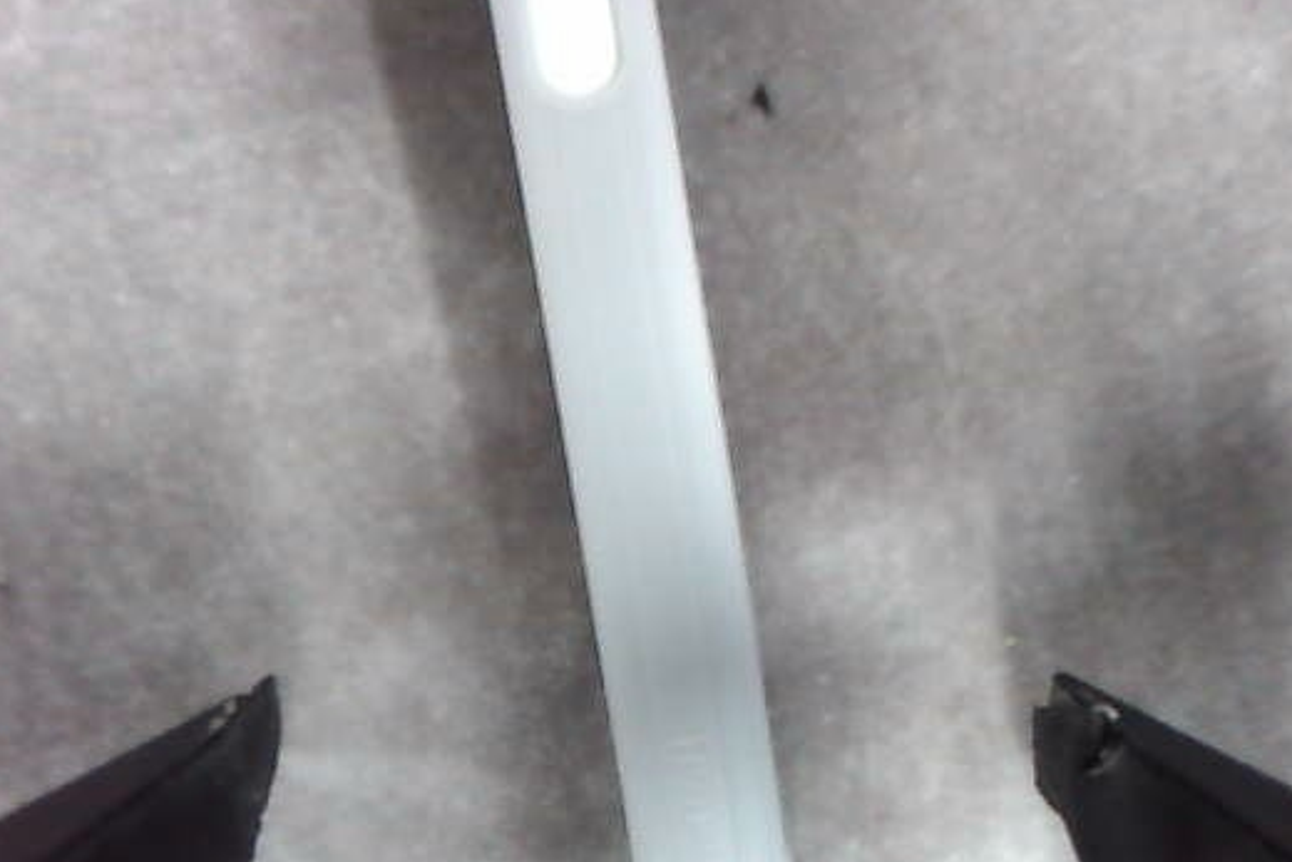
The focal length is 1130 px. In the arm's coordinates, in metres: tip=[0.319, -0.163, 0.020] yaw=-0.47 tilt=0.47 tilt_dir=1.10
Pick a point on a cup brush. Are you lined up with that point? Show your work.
Cup brush: at (634, 463)
Going straight down, the gripper lands at: (664, 716)
Error right in the image ≈ -0.003 m
Error up in the image ≈ 0.029 m
Image right, in the arm's axes = (cos(yaw), sin(yaw)) = (cos(-0.47), sin(-0.47)) = (0.892, -0.453)
Image up, in the arm's axes = (-sin(yaw), cos(yaw)) = (0.453, 0.892)
Move = error right × image right + error up × image up = -0.003 × (0.892, -0.453) + 0.029 × (0.453, 0.892) = (0.010, 0.027) m
New position = tip + move = (0.319, -0.163) + (0.010, 0.027) = (0.329, -0.136) m
Distance to move = √(0.010² + 0.027²) = 0.029 m
Lined up (within 0.02 m)? 0.029 ≥ 0.02, so no
